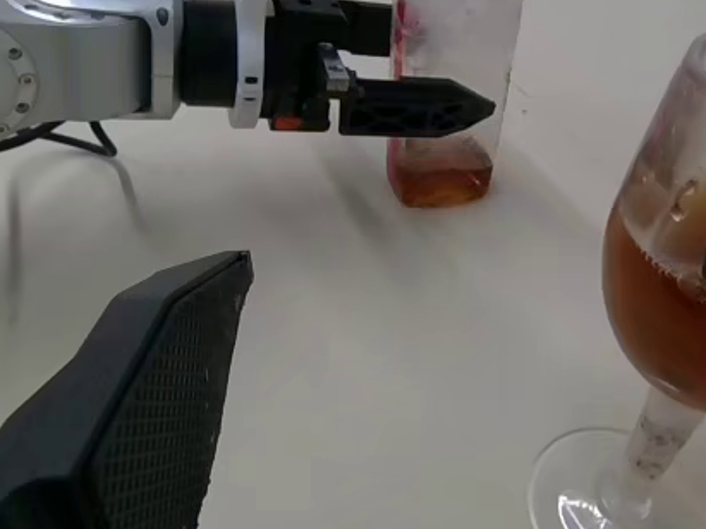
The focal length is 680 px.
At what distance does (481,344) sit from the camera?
0.304m

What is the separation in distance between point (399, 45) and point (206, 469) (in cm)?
27.0

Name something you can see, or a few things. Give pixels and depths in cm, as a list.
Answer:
- little amber drink [440,179]: 36.2 cm

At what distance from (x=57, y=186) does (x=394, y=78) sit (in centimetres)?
19.4

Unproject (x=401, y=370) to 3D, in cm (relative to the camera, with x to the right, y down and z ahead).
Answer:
(2.1, 4.5, 29.3)

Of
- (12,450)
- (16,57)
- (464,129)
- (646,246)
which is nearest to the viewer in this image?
(12,450)

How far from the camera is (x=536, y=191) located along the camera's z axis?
15.24 inches

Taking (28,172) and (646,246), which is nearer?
(646,246)

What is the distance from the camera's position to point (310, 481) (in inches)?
10.06

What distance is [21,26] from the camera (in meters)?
0.255

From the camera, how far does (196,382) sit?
8.3cm

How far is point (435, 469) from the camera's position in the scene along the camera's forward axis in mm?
260

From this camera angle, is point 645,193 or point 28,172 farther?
point 28,172

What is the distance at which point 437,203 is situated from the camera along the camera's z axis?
37.4cm

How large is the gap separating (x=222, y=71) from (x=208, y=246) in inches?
3.59

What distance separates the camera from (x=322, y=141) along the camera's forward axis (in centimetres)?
41.9

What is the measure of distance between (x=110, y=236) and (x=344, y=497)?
183mm

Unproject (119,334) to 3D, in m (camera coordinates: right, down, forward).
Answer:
(-0.025, 0.007, 0.076)
